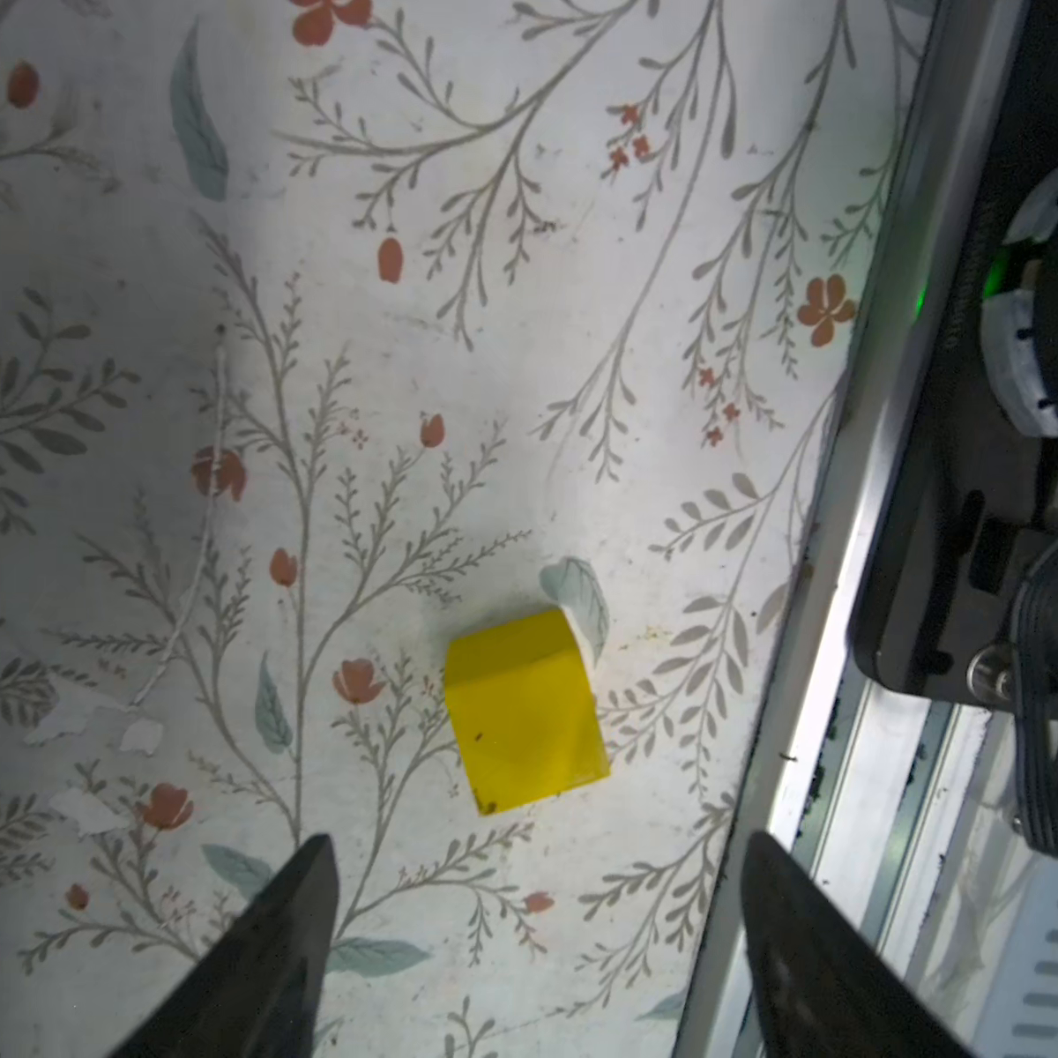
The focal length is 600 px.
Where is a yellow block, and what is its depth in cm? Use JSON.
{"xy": [516, 685], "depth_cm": 12.4}
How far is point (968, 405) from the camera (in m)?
0.146
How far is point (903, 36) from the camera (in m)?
0.139
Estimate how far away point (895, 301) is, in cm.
14.9
